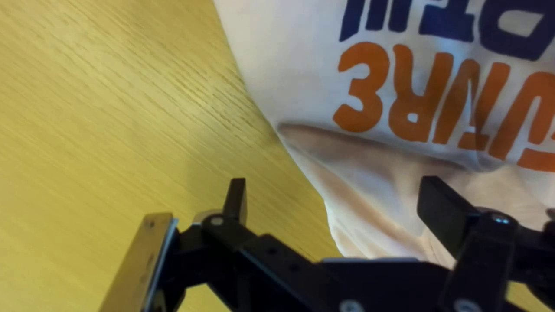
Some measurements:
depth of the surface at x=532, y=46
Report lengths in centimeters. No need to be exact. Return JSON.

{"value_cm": 14}

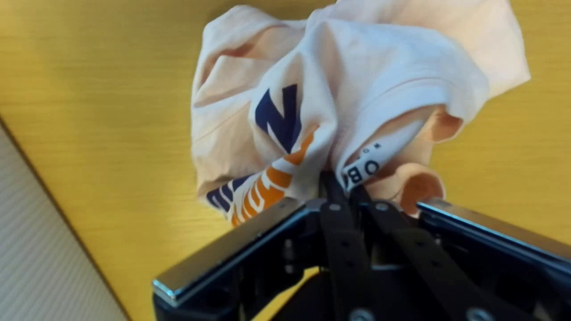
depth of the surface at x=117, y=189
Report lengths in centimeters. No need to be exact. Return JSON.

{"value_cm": 27}

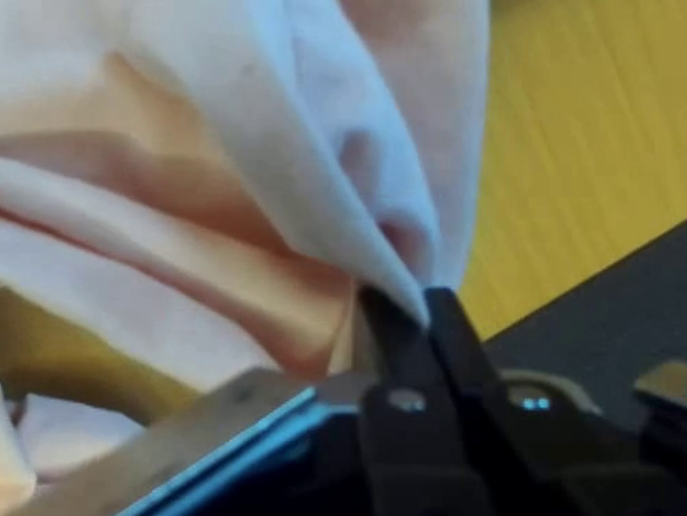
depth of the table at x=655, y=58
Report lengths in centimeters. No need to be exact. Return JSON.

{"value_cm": 27}

